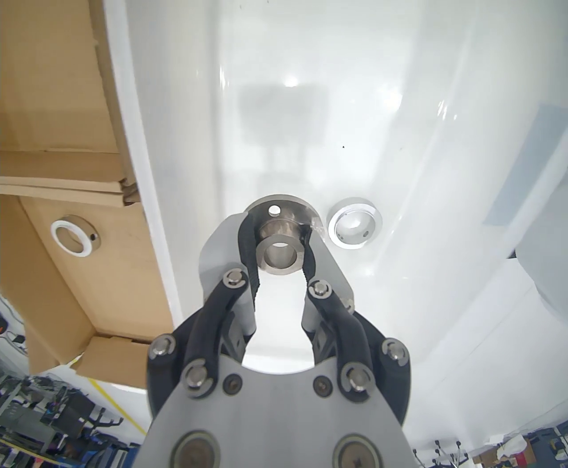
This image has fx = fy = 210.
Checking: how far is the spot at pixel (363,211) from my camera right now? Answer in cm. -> 18.8 centimetres.
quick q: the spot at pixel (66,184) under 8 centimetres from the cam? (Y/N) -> N.
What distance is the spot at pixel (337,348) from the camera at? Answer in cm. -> 6.9 centimetres.
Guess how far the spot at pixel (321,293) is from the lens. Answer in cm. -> 8.8 centimetres.
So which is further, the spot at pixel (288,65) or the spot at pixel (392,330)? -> The spot at pixel (392,330).
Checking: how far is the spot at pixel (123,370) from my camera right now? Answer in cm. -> 31.5 centimetres.
